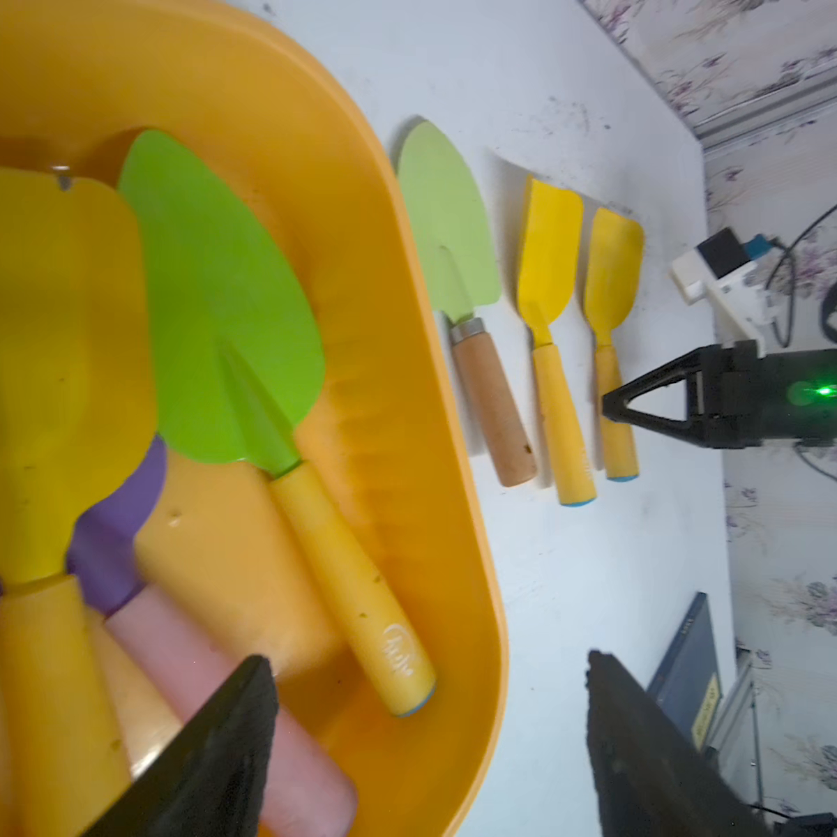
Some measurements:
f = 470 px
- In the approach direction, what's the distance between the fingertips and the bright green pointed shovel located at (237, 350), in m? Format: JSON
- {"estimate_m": 0.104}
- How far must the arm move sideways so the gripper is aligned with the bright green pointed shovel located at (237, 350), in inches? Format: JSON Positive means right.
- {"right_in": -3.0}
